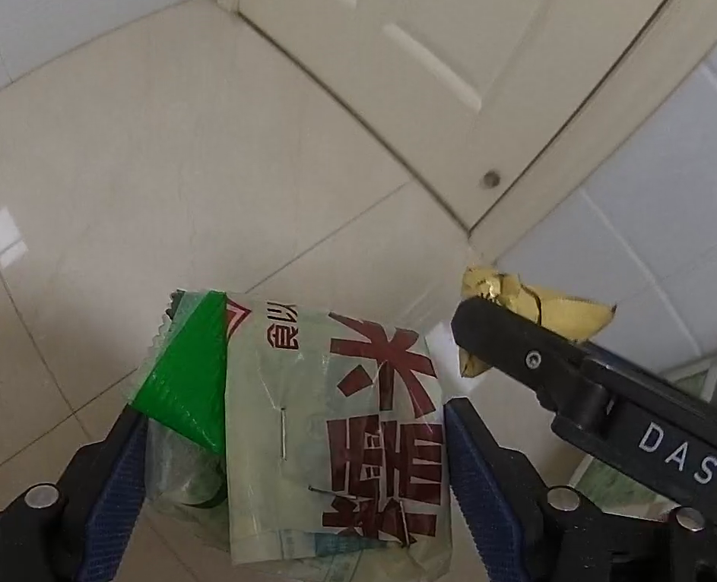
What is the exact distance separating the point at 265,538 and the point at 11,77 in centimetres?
96.2

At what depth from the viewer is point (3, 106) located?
2.208 feet

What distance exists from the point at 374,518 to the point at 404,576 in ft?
0.059

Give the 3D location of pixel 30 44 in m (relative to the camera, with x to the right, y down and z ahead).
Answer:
(-0.593, -0.453, 0.625)

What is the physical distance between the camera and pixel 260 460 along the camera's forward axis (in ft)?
0.299

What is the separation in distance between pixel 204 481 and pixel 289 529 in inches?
0.84

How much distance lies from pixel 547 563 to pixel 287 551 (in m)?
0.052

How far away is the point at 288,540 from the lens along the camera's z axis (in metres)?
0.088

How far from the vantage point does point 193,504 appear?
0.092 m

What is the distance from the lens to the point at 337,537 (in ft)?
0.298

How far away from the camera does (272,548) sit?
0.087 metres

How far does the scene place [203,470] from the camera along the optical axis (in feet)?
0.307

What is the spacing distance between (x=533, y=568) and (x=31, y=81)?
1038 millimetres

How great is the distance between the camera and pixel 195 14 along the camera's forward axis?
0.875 m

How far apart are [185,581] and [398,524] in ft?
2.107

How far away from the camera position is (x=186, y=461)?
9.4 centimetres

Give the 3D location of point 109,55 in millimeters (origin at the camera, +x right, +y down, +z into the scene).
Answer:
(-500, -480, 777)

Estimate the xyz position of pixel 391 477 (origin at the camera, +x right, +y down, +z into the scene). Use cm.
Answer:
(0.8, 4.1, 9.9)
